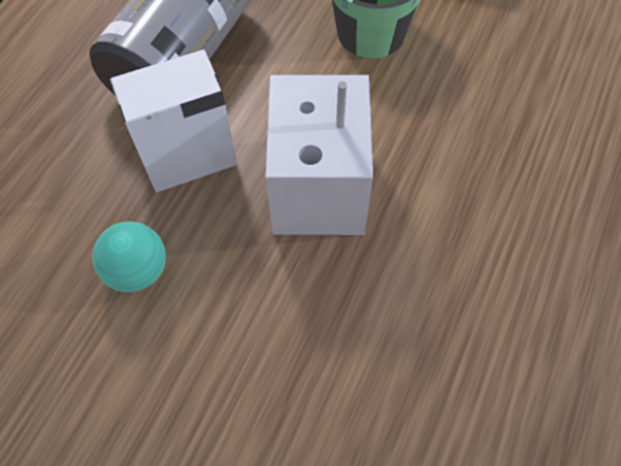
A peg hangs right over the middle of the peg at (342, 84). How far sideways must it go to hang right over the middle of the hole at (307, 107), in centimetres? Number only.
2.3
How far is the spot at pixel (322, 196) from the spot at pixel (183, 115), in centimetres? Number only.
9.5
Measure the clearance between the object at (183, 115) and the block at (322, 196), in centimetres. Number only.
2.6
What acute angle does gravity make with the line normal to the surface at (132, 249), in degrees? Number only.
23
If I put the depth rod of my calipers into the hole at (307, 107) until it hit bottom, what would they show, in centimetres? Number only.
0.8
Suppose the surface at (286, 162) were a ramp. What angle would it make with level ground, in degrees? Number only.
0
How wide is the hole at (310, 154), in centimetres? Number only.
1.4
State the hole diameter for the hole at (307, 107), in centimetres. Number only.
0.9
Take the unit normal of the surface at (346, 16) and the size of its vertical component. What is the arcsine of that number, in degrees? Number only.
7
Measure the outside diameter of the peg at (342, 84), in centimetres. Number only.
0.5
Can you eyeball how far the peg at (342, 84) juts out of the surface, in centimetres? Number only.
3.6
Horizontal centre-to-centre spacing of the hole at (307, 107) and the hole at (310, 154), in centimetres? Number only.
3.3
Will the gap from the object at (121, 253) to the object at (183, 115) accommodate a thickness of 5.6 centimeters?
No.
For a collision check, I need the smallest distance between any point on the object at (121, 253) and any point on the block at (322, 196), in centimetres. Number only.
6.8
